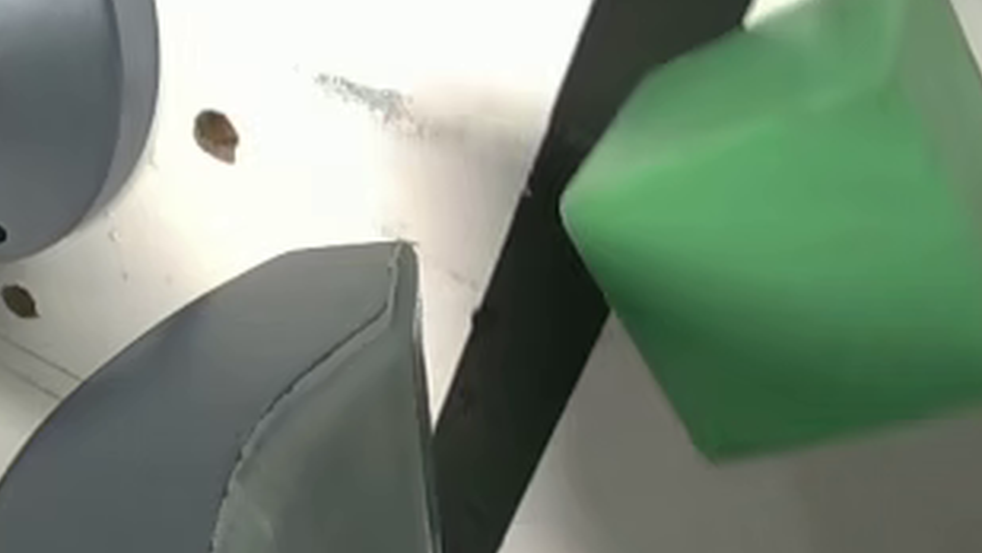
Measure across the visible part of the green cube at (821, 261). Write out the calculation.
Real span ≈ 5.2 cm
Endpoints: (725, 39), (891, 421)
Span in pixels = √((891 − 725)² + (421 − 39)²) = 417 px
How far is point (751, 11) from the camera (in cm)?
16.1
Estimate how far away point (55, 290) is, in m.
0.249
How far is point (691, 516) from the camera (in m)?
0.214
